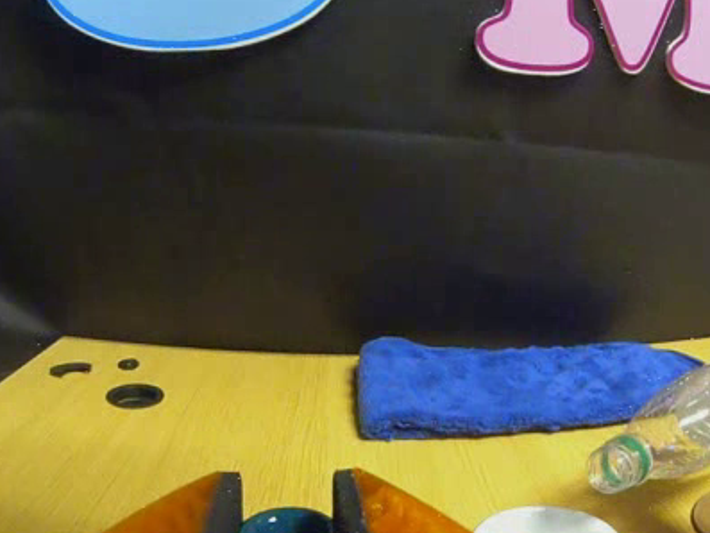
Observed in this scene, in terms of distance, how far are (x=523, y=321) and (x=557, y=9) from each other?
0.351 m

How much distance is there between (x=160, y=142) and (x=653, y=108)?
18.78 inches

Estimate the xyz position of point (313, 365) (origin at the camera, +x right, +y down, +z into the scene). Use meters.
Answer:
(-0.042, 0.122, 0.601)

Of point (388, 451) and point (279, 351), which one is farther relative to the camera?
point (279, 351)

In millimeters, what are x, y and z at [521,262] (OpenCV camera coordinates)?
(166, -2, 548)

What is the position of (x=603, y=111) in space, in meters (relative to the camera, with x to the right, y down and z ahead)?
(0.242, -0.158, 0.486)

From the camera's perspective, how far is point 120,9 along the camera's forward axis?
39.4 cm

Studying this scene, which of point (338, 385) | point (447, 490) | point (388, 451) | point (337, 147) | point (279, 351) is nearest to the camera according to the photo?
point (447, 490)

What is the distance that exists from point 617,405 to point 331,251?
1.037 ft

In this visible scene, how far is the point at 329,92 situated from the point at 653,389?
0.427 metres

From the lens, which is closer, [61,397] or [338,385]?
[61,397]

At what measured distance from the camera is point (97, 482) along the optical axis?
34.7 cm

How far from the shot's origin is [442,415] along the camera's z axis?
0.455 meters

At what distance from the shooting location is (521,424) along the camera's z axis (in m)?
0.452

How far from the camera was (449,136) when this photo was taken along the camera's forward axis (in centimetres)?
48.8

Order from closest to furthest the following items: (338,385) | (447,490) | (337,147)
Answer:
(447,490), (337,147), (338,385)

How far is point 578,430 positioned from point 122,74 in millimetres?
535

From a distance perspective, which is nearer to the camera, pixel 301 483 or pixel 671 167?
pixel 301 483

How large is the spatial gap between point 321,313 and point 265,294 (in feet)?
0.199

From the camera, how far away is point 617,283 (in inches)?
22.33

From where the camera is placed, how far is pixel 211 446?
42.1cm

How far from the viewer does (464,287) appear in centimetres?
55.8

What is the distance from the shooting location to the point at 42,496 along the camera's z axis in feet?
1.035
